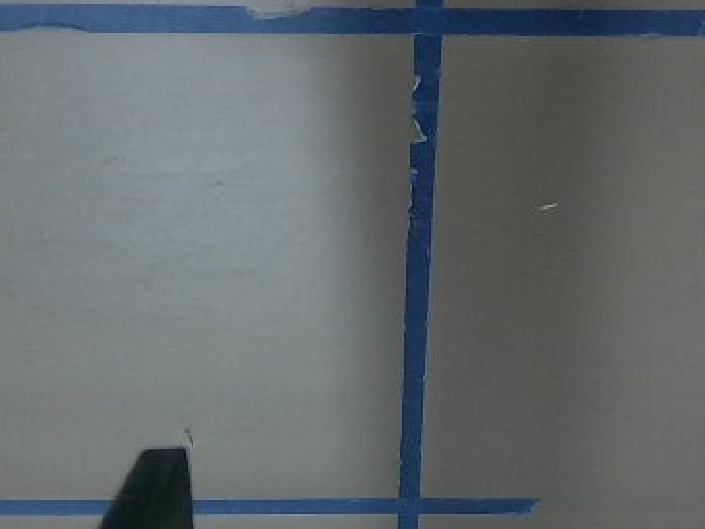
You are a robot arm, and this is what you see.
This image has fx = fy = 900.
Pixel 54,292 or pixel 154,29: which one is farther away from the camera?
pixel 54,292
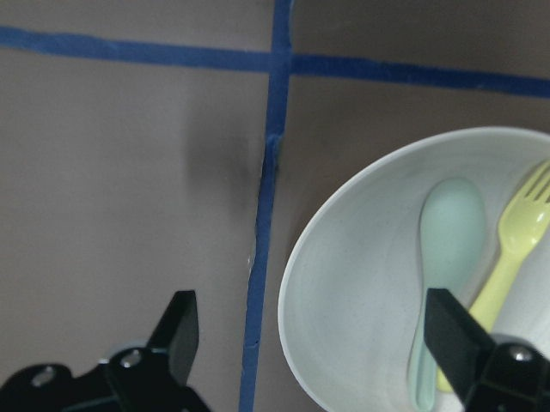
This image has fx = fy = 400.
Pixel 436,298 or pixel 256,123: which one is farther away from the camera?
pixel 256,123
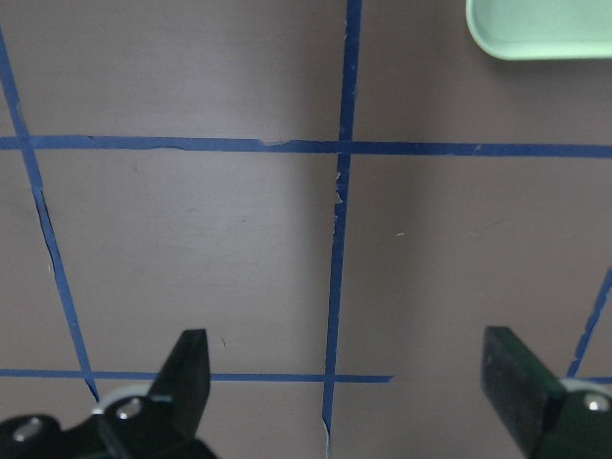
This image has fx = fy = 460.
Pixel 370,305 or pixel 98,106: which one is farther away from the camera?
pixel 370,305
